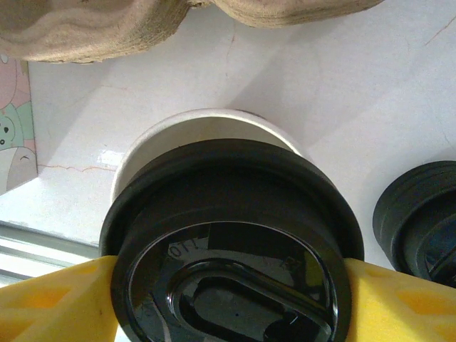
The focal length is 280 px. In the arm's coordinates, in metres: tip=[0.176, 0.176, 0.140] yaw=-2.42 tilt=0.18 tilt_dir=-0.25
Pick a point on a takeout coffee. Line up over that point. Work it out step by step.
Takeout coffee: at (228, 206)
Where the gripper would land: (230, 271)
Gap right in the picture ≈ 0.000 m
Gap up in the picture ≈ 0.030 m
Picture right, in the arm's axes = (cos(yaw), sin(yaw)) = (cos(-2.42), sin(-2.42)) = (-0.751, -0.661)
Picture up, in the arm's axes = (-sin(yaw), cos(yaw)) = (0.661, -0.751)
Move = gap right × picture right + gap up × picture up = 0.000 × (-0.751, -0.661) + 0.030 × (0.661, -0.751) = (0.020, -0.023) m
New position = tip + move = (0.176, 0.176) + (0.020, -0.023) = (0.196, 0.153) m
Distance to move = √(0.020² + (-0.023)²) = 0.030 m
Already lined up (within 0.02 m)? 0.030 ≥ 0.02, so no
